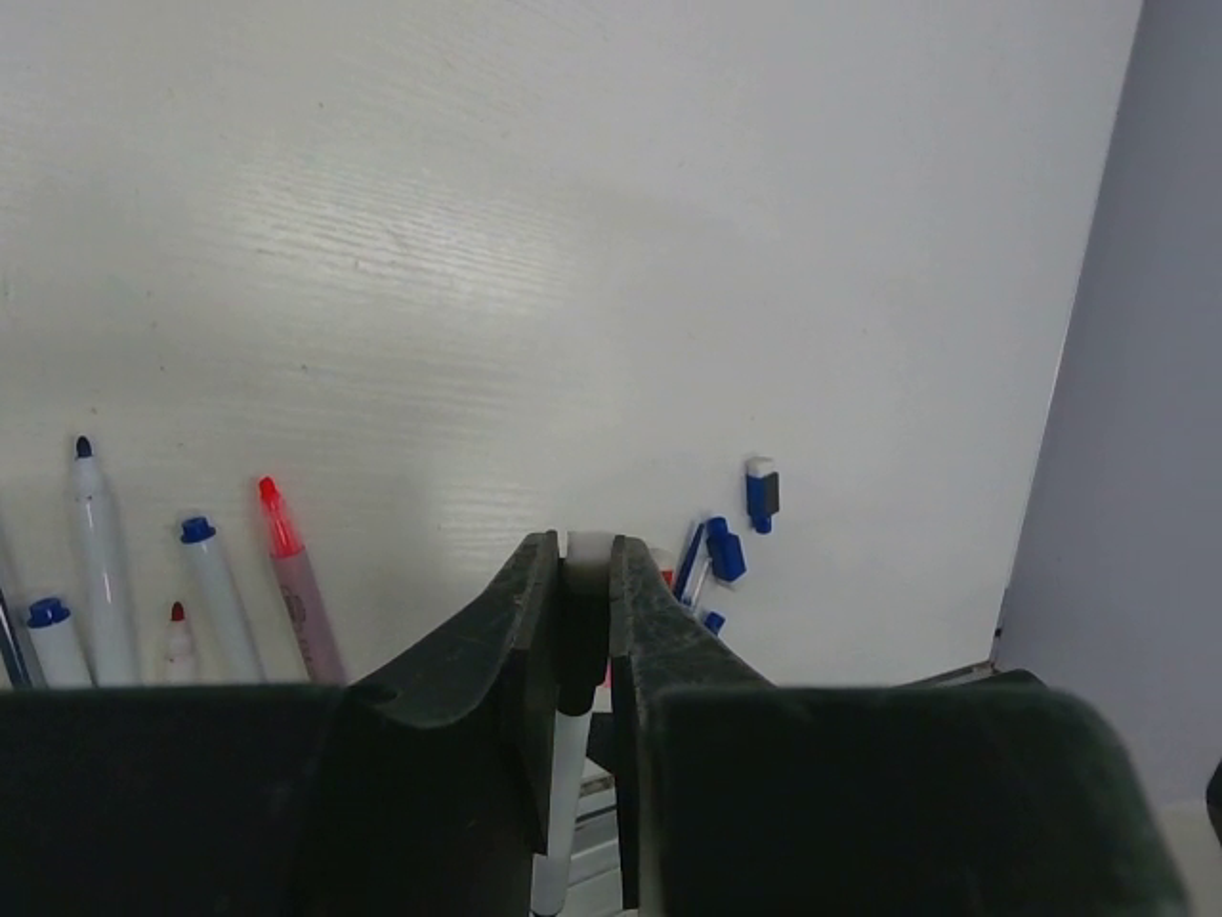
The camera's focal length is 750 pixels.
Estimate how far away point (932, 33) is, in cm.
41.0
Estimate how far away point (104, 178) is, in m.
0.195
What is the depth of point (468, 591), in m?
0.294
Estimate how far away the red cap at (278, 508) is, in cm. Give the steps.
Physical span ≈ 2.5 cm
Edges: (272, 480), (288, 554)
Span in pixels = √((288 − 272)² + (554 − 480)²) = 76 px
Depth = focal length × physical span ÷ span in pixels = 750 × 2.5 ÷ 76 = 24.7 cm
